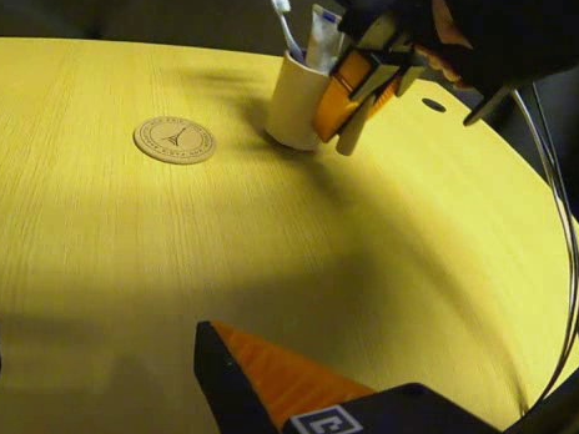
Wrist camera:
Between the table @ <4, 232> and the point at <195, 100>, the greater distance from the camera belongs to the point at <195, 100>.
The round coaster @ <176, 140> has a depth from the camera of 40 cm.
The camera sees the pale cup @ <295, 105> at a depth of 42 cm.
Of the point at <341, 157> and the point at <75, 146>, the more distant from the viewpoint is the point at <341, 157>.
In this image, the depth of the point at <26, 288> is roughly 22 cm.
